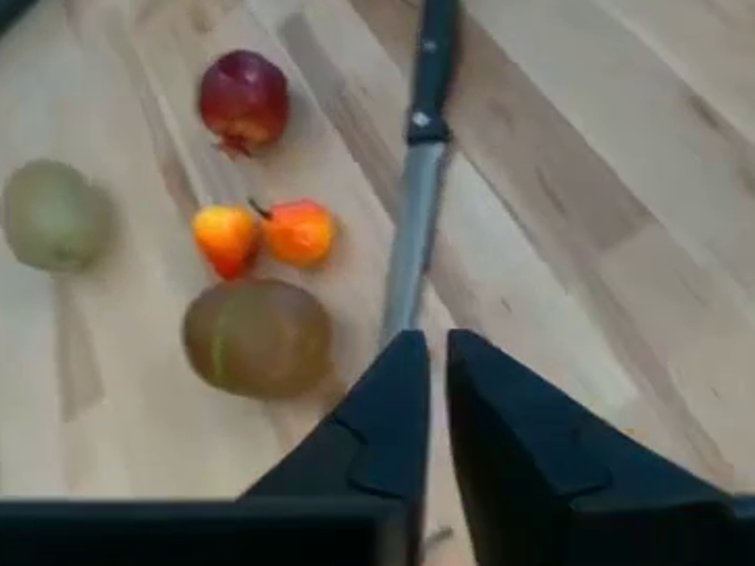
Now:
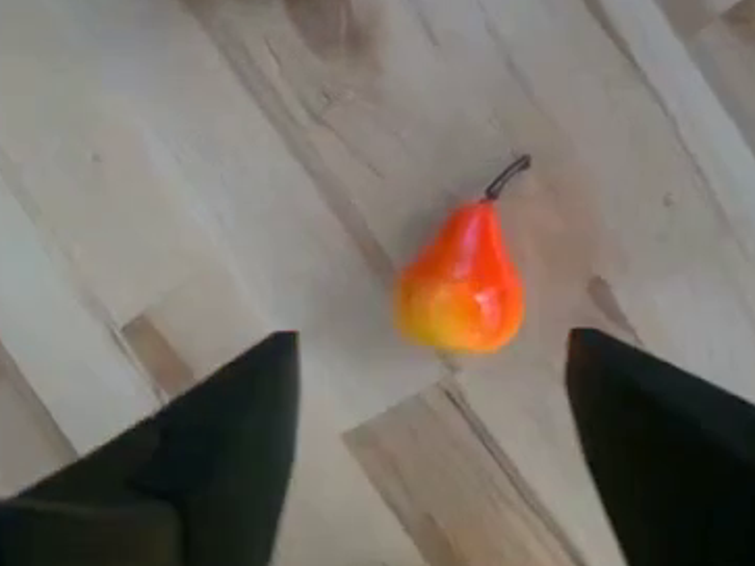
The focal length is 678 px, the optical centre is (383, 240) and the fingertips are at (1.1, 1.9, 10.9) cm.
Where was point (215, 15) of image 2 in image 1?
[282, 420]
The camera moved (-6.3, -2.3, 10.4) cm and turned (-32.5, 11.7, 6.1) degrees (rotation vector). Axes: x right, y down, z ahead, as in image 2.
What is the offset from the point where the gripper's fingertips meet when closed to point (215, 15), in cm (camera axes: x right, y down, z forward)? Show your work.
In image 1: (282, 420)
Lens distortion: small
Without the rotation = (282, 420) rotated by (32.5, -11.7, -6.1) degrees = (128, 42)
Disparity in x = 128 - 215 = -87 px
Pixels from centre = 128 - 383 = -255 px
Depth = (focal length * move right - pixels from centre * move ahead) / disparity = (678 * (-6.3) - (-255) * 10.4) / (-87) = (-4271.4 - (-2652)) / (-87) = -1619.4 / (-87) = 18.6 cm
Right of the camera = (x - centre x) * depth / focal length = (215 - 383) * 18.6 / 678 = -4.6 cm
Down from the camera = (y - centre y) * depth / focal length = (15 - 240) * 18.6 / 678 = -6.2 cm
From the fingertips = (right, down, depth) - fingertips = (-4.6, -6.2, 18.6) - (1.1, 1.9, 10.9) = (-5.7, -8.1, 7.7) cm
Between the fingers? no
